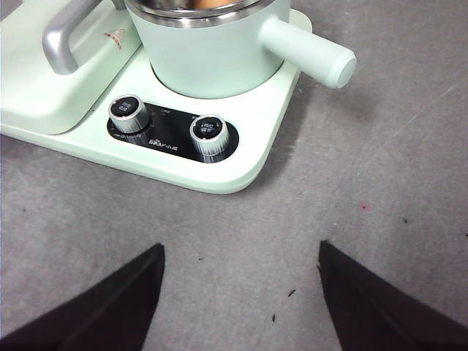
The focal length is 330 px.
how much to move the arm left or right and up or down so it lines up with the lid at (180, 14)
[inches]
1.9 inches to the left, 3.8 inches up
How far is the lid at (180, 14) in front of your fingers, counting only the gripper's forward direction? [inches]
around 7.4 inches
